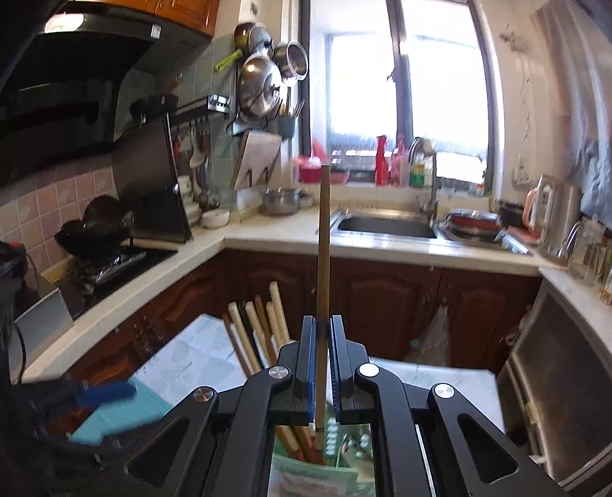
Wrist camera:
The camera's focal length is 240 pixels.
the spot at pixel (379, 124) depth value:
111.3 centimetres
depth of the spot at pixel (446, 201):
100.7 centimetres
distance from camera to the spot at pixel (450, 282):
59.8 centimetres
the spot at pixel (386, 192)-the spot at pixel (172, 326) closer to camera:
the spot at pixel (172, 326)
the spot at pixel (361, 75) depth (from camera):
105.3 centimetres
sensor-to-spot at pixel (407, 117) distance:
103.5 centimetres
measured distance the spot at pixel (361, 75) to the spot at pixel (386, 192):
68.3 centimetres
